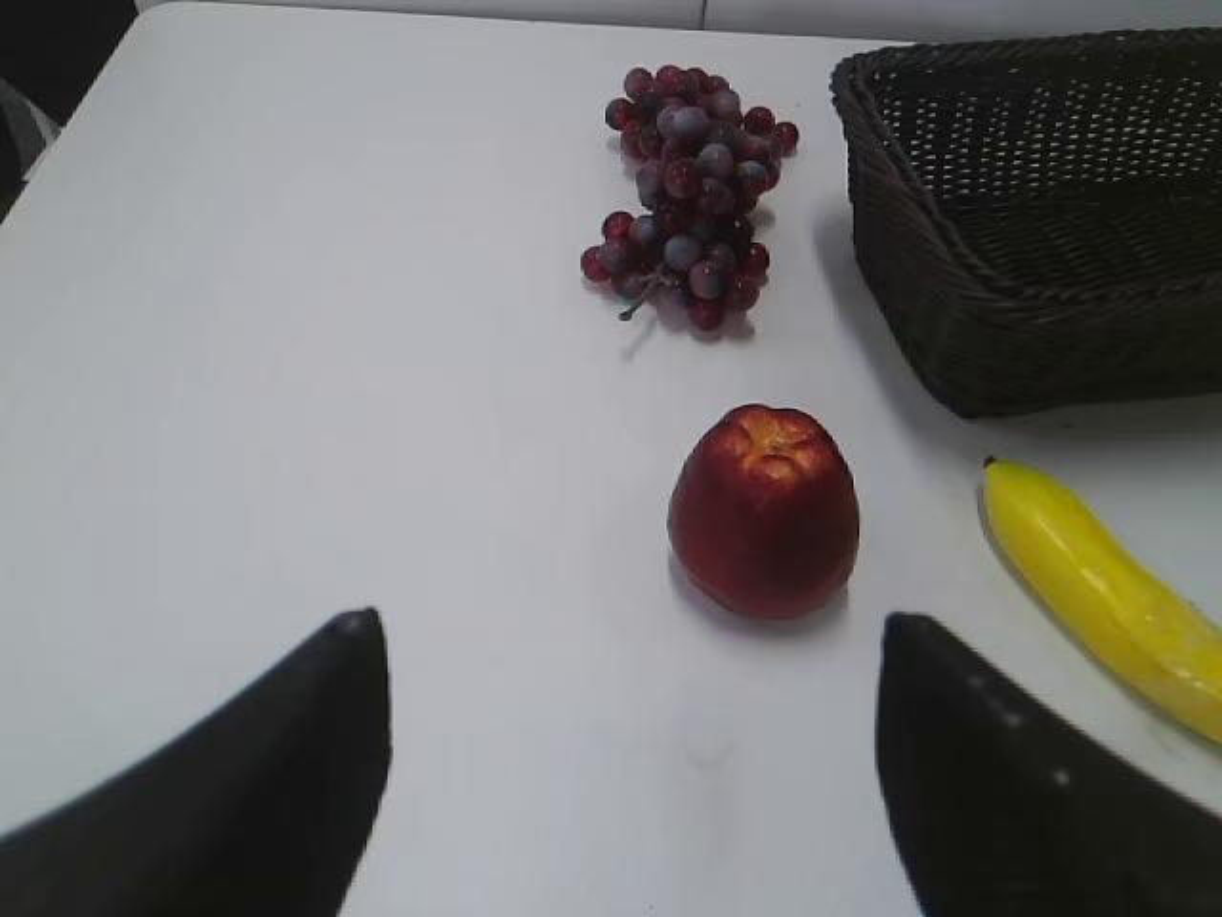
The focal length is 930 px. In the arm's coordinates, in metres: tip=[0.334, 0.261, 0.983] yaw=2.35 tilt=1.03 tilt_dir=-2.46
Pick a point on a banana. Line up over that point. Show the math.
Banana: pixel (1108, 591)
Spot straight below the gripper: below the picture
Gap right in the picture ≈ 0.218 m
Gap up in the picture ≈ 0.129 m
Picture right, in the arm's axes = (cos(yaw), sin(yaw)) = (cos(2.35), sin(2.35)) = (-0.703, 0.711)
Picture up, in the arm's axes = (-sin(yaw), cos(yaw)) = (-0.711, -0.703)
Move = gap right · picture right + gap up · picture up = 0.218 · (-0.703, 0.711) + 0.129 · (-0.711, -0.703) = (-0.245, 0.064) m
Target = tip + move = (0.334, 0.261) + (-0.245, 0.064) = (0.089, 0.325) m
Length of the move = √((-0.245)² + 0.064²) = 0.253 m
Lined up before the move (within 0.02 m)? 0.253 ≥ 0.02, so no
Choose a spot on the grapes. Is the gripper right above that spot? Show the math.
Grapes: pixel (692, 191)
Spot straight below the gripper: below the picture
Gap right in the picture ≈ 0.062 m
Gap up in the picture ≈ 0.334 m
Picture right, in the arm's axes = (cos(yaw), sin(yaw)) = (cos(2.35), sin(2.35)) = (-0.703, 0.711)
Picture up, in the arm's axes = (-sin(yaw), cos(yaw)) = (-0.711, -0.703)
Move = gap right · picture right + gap up · picture up = 0.062 · (-0.703, 0.711) + 0.334 · (-0.711, -0.703) = (-0.281, -0.191) m
Target = tip + move = (0.334, 0.261) + (-0.281, -0.191) = (0.053, 0.070) m
Length of the move = √((-0.281)² + (-0.191)²) = 0.340 m
Lined up (within 0.02 m)? 0.340 ≥ 0.02, so no
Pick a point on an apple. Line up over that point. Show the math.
Apple: pixel (764, 512)
Spot straight below the gripper: below the picture
Gap right in the picture ≈ 0.076 m
Gap up in the picture ≈ 0.136 m
Picture right, in the arm's axes = (cos(yaw), sin(yaw)) = (cos(2.35), sin(2.35)) = (-0.703, 0.711)
Picture up, in the arm's axes = (-sin(yaw), cos(yaw)) = (-0.711, -0.703)
Move = gap right · picture right + gap up · picture up = 0.076 · (-0.703, 0.711) + 0.136 · (-0.711, -0.703) = (-0.150, -0.042) m
Target = tip + move = (0.334, 0.261) + (-0.150, -0.042) = (0.184, 0.219) m
Length of the move = √((-0.150)² + (-0.042)²) = 0.156 m
Lined up before the move (within 0.02 m)? 0.156 ≥ 0.02, so no
